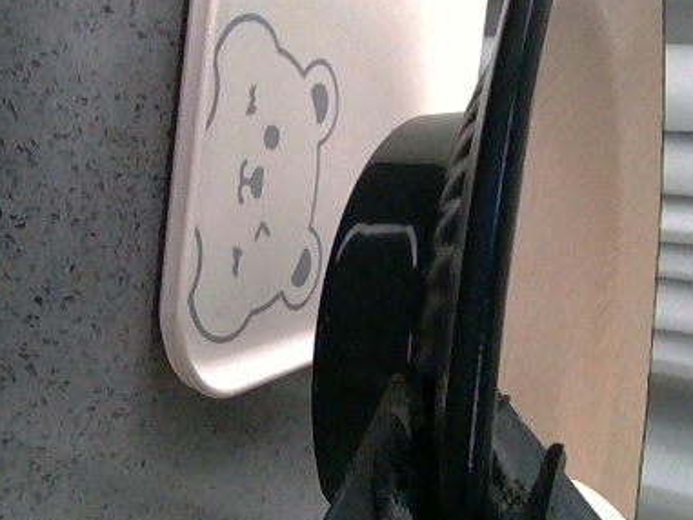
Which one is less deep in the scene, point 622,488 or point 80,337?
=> point 80,337
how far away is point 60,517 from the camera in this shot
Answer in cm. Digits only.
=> 20.1
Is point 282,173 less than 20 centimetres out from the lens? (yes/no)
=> no
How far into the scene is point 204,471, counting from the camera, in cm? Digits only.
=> 26.7
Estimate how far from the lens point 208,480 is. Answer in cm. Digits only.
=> 27.0
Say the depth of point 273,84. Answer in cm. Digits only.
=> 25.9
